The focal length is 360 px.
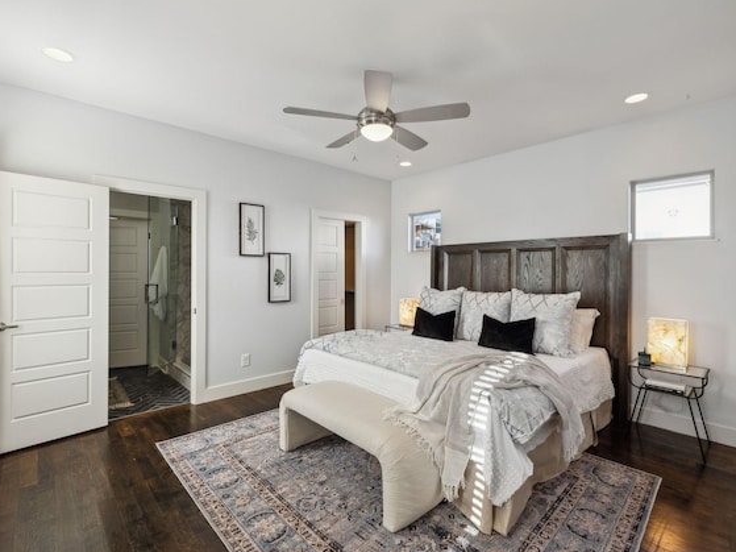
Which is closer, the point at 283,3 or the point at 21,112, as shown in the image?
the point at 283,3

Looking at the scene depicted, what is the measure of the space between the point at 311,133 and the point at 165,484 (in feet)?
10.7

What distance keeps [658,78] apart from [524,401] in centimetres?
259

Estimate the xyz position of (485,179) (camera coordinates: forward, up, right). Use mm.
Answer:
(4496, 1219, 1492)

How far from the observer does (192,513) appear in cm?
211

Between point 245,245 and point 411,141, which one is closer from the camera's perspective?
point 411,141

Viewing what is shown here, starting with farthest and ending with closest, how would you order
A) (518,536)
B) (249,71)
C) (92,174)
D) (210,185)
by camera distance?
(210,185), (92,174), (249,71), (518,536)

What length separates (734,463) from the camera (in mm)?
2576

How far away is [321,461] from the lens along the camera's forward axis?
2630mm

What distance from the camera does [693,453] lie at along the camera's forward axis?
2705 millimetres

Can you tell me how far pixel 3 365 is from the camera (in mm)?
2818

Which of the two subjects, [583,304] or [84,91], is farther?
[583,304]

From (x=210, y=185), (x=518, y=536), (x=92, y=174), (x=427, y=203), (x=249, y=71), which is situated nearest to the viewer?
(x=518, y=536)

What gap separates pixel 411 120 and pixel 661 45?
5.34ft

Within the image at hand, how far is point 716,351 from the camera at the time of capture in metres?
2.90

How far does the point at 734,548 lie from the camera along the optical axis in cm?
177

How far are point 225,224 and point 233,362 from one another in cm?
155

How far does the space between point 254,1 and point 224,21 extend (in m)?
0.28

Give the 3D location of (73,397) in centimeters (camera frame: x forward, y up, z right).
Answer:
(311, -102, -248)

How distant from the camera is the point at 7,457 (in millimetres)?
2748

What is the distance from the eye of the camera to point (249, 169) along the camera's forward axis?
4.21 metres

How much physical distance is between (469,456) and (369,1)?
99.3 inches

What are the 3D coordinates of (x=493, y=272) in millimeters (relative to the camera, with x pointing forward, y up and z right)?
(4296, 49, 1522)
